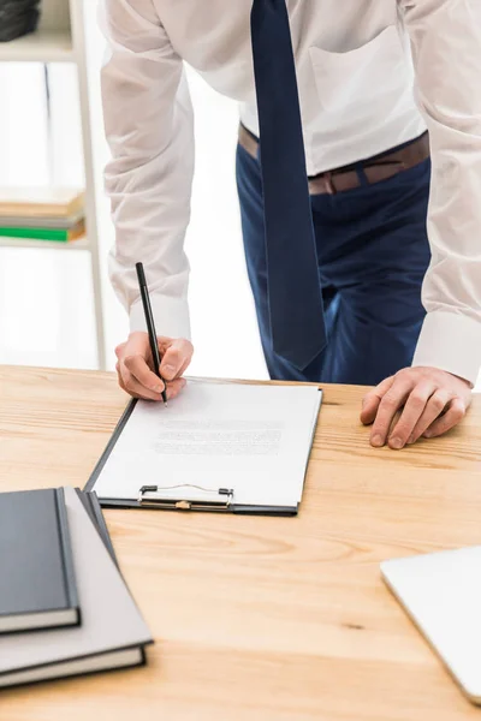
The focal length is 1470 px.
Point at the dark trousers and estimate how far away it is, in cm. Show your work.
Pixel: (352, 273)
Edge pixels: (360, 170), (364, 383)
Apparent size = sqrt((364 - 360)^2 + (383 - 170)^2) = 213 px
Physical size ≈ 31.2 cm
Distance = focal length * physical size / apparent size = 1470 * 31.2 / 213 = 215.3 cm
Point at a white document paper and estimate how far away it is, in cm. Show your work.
Pixel: (218, 446)
Edge pixels: (105, 465), (314, 429)
Apparent size = sqrt((314 - 105)^2 + (465 - 429)^2) = 212 px
Physical size ≈ 22.8 cm
Distance = focal length * physical size / apparent size = 1470 * 22.8 / 212 = 158.1 cm
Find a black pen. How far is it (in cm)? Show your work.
Pixel: (150, 326)
Edge pixels: (138, 263), (165, 404)
Apparent size = sqrt((165 - 138)^2 + (404 - 263)^2) = 144 px
Physical size ≈ 16.5 cm
Distance = focal length * physical size / apparent size = 1470 * 16.5 / 144 = 168.4 cm
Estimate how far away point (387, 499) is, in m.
1.488
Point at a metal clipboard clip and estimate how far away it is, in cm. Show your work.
Pixel: (184, 501)
Edge pixels: (138, 498), (232, 500)
Apparent size = sqrt((232 - 138)^2 + (500 - 498)^2) = 94 px
Physical size ≈ 9.5 cm
Distance = focal length * physical size / apparent size = 1470 * 9.5 / 94 = 148.6 cm
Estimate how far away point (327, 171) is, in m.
2.111
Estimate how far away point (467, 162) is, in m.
1.704
